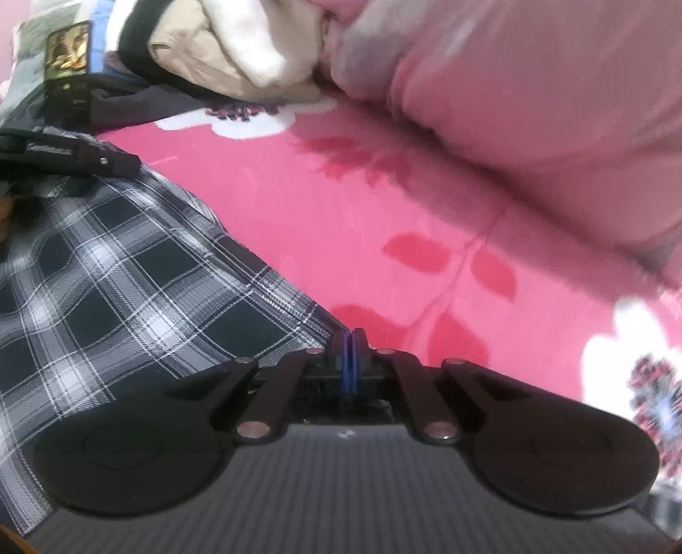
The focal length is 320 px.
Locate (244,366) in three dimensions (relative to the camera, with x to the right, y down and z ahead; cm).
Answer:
(-3.0, 2.6, 8.5)

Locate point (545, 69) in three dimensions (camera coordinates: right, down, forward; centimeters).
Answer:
(12.2, -12.8, 13.9)

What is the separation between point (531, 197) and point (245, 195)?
10.17 inches

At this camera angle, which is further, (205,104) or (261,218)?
(205,104)

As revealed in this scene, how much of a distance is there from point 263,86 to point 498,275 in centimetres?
35.0

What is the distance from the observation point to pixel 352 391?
94 mm

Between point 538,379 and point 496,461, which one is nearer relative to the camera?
point 496,461

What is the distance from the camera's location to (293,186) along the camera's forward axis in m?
0.276

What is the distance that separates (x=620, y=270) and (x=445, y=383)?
0.361 m

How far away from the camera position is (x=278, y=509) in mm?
38

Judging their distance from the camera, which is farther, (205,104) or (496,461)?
(205,104)

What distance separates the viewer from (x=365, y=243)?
235mm

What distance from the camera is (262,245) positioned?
0.215m

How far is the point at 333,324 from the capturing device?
0.577ft

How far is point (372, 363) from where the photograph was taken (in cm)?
10.0

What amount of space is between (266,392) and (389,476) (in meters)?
0.038

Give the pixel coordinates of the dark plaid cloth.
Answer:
[128, 273]

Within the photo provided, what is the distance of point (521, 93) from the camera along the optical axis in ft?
0.537
